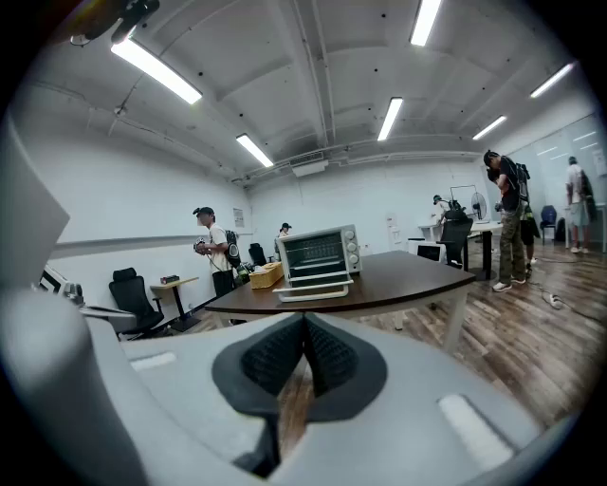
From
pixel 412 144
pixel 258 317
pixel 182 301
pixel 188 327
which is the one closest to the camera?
pixel 258 317

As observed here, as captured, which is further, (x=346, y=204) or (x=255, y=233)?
(x=255, y=233)

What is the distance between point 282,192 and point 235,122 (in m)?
2.518

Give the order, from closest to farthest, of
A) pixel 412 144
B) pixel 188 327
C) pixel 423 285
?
pixel 423 285 → pixel 188 327 → pixel 412 144

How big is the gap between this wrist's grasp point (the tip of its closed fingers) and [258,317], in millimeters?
529

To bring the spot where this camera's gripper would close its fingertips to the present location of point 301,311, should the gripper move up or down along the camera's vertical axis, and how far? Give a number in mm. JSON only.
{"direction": "down", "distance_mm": 196}

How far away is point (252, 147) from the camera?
90.86 inches

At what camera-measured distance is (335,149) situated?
3400mm

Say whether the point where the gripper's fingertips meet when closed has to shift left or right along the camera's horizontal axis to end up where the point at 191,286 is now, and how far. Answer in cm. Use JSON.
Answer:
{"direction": "left", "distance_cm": 219.2}

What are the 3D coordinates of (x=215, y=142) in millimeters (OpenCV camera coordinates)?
(-1940, -2175, 2441)

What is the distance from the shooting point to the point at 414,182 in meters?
3.505

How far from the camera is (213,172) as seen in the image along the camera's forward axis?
10.262ft

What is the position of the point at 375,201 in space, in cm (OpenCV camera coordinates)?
(202.5, -119.6, 383.0)

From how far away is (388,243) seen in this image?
3815 mm

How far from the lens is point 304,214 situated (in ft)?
14.255

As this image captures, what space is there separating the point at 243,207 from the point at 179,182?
7.138 ft

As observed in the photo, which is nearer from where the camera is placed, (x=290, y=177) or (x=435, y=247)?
(x=435, y=247)

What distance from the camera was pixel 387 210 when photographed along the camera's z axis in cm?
376.4

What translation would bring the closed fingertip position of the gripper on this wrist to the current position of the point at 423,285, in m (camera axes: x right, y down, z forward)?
(0.435, 0.100, 0.315)

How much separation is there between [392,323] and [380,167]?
419.4 centimetres

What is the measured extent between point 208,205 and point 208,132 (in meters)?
1.594

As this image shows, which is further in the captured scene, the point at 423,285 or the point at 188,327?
the point at 188,327

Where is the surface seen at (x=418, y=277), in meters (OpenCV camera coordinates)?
(0.467, 0.143, 0.492)

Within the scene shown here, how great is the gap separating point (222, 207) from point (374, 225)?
165.57 inches

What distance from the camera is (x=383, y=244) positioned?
151.51 inches

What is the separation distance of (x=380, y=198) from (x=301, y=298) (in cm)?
419.5

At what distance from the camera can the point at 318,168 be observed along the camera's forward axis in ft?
12.529
